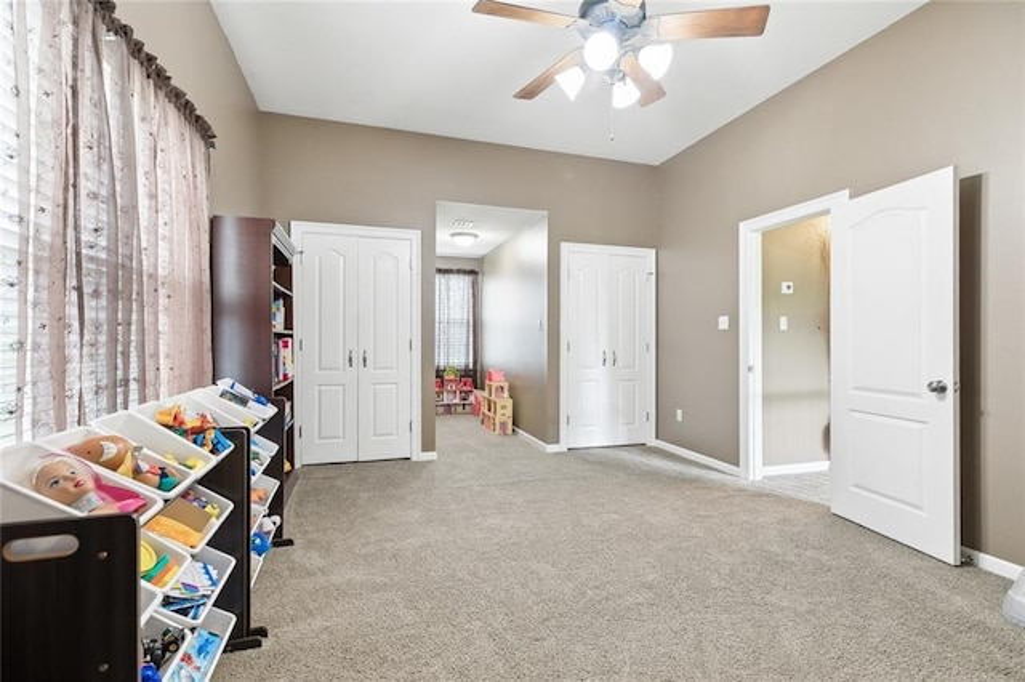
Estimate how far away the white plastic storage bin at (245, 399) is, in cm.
235.2
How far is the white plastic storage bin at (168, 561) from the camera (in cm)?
115.4
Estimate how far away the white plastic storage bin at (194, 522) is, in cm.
145.3
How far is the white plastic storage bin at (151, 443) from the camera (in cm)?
142.3
